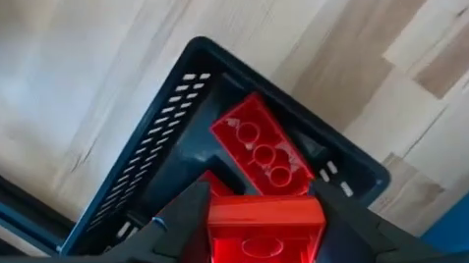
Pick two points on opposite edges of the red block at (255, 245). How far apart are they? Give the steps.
Actual size ≈ 3.0 cm
Opposite edges: (210, 245), (317, 247)
Size in the image = √((317 − 210)² + (247 − 245)²) = 107 px
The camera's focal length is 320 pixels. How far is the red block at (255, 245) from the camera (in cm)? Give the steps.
Distance = focal length × actual size / size in the image = 320 × 3.0 / 107 = 9.0 cm
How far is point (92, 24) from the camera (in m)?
0.199
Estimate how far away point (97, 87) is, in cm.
21.2
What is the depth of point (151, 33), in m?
0.196
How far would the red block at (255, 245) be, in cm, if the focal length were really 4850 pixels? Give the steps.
Distance = focal length × actual size / size in the image = 4850 × 3.0 / 107 = 136.0 cm
